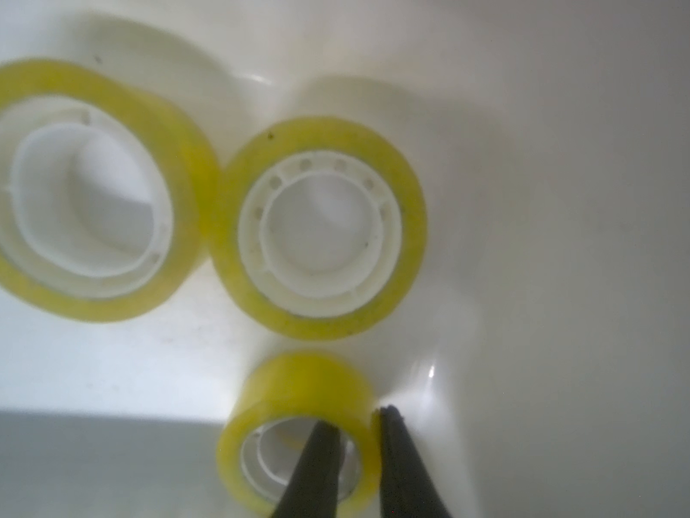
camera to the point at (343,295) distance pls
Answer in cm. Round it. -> 7 cm
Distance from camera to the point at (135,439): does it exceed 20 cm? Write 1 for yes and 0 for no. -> 0
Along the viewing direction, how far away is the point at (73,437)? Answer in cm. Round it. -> 10 cm
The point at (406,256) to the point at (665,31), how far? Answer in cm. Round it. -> 9 cm
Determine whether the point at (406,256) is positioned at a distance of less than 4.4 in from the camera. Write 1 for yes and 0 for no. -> 1
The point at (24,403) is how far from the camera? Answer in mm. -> 94 mm
